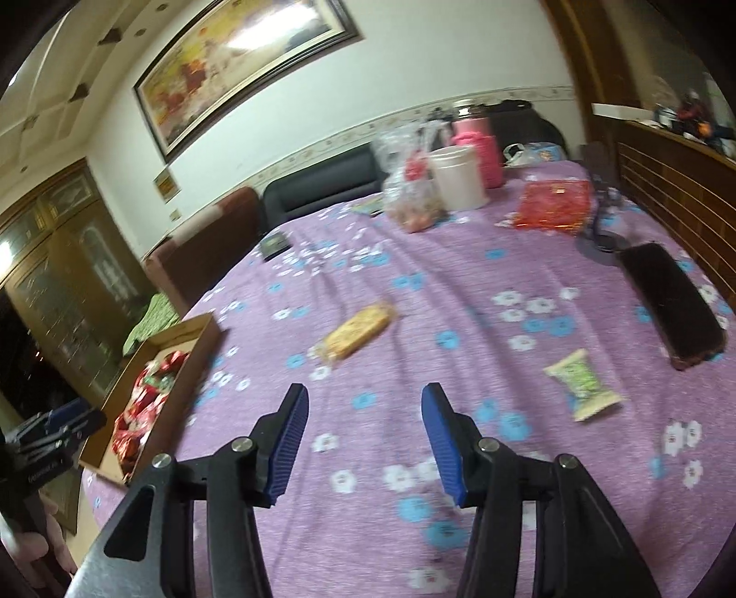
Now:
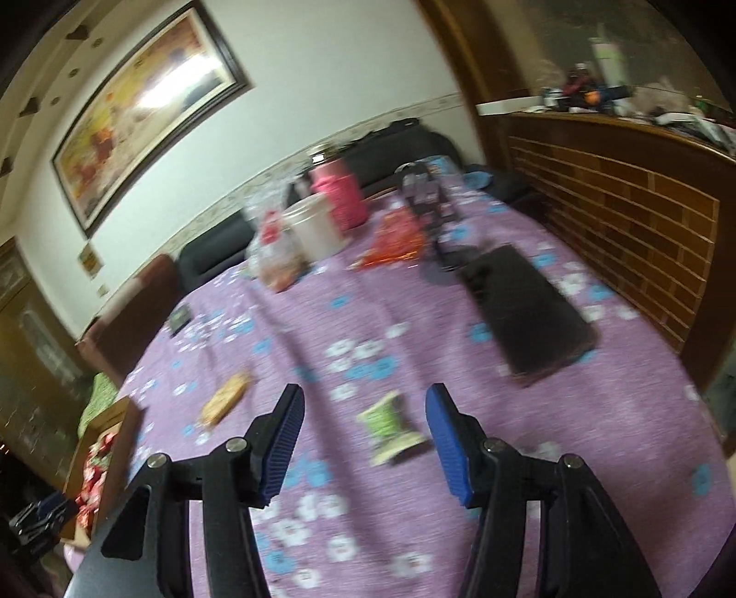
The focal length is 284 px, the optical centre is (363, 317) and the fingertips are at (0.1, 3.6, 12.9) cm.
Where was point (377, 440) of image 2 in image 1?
[582, 394]
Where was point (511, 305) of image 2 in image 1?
[670, 296]
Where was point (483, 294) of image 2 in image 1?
[642, 281]
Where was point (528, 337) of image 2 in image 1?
[682, 327]
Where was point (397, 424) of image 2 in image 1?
[598, 380]
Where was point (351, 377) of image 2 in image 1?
[528, 330]
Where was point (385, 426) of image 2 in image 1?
[589, 381]
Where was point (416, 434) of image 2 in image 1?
[614, 393]
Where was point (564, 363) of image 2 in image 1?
[706, 357]
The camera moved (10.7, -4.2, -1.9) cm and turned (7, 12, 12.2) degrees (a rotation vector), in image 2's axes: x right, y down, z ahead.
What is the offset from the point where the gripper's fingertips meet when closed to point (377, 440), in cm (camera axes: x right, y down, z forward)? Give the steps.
In image 1: (582, 394)
Lens distortion: too large to triangulate
Depth ~ 17.7 cm
Right of the camera ~ 1.0 cm
Down from the camera ~ 8.3 cm
From the fingertips = (right, down, depth) - fingertips = (1.0, 8.3, 17.7) - (0.1, 3.6, 12.9) = (0.9, 4.7, 4.8) cm
Between the fingers? no
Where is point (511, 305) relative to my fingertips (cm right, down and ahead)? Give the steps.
In image 1: (670, 296)
Lens distortion: too large to triangulate
Depth ~ 21.9 cm
Right of the camera ~ 12.7 cm
Down from the camera ~ -1.0 cm
From the fingertips = (right, down, depth) - fingertips = (12.7, -1.0, 21.9) - (0.1, 3.6, 12.9) = (12.6, -4.6, 9.0) cm
Between the fingers? no
